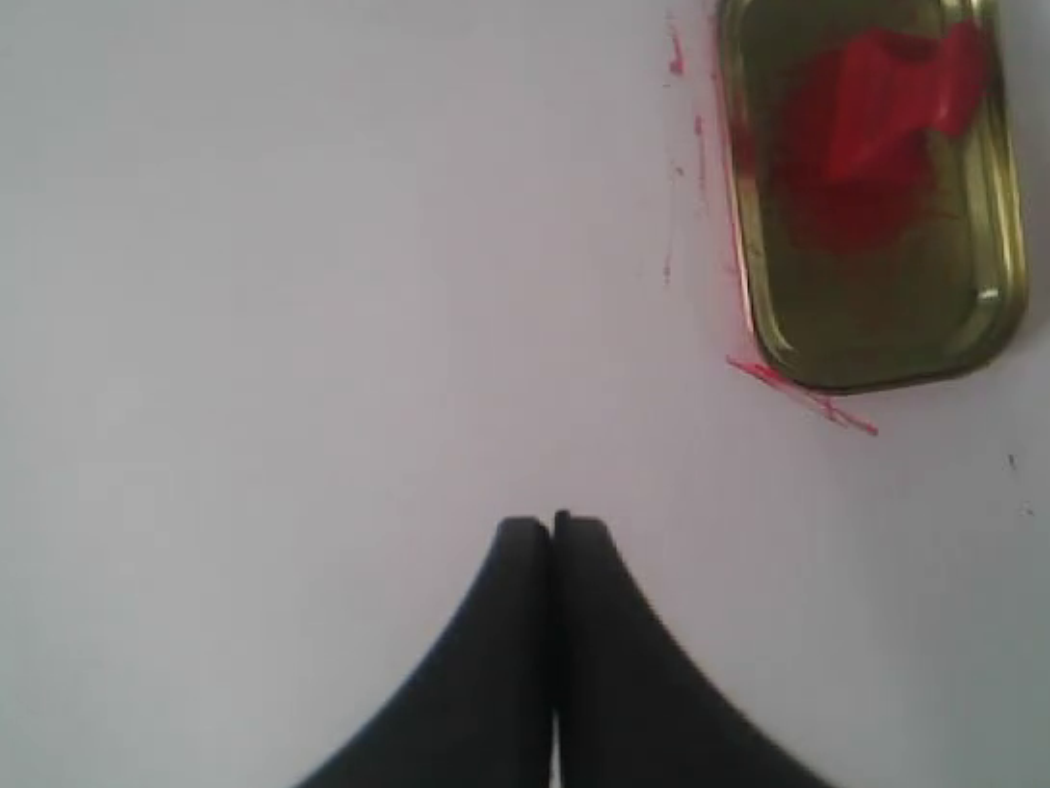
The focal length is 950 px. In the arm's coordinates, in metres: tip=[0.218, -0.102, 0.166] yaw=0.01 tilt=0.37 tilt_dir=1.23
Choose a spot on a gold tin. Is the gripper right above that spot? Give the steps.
Gold tin: at (918, 309)
Spot straight below the gripper: (469, 438)
Offset right in the image ≈ 0.134 m
Offset up in the image ≈ 0.038 m
Image right, in the arm's axes = (cos(yaw), sin(yaw)) = (cos(0.01), sin(0.01)) = (1.000, 0.010)
Image up, in the arm's axes = (-sin(yaw), cos(yaw)) = (-0.010, 1.000)
Move = offset right * image right + offset up * image up = 0.134 * (1.000, 0.010) + 0.038 * (-0.010, 1.000) = (0.134, 0.039) m
Target = tip + move = (0.218, -0.102) + (0.134, 0.039) = (0.352, -0.063) m
Distance to move = sqrt(0.134^2 + 0.039^2) = 0.140 m
Lined up (within 0.02 m)? 0.140 >= 0.02, so no
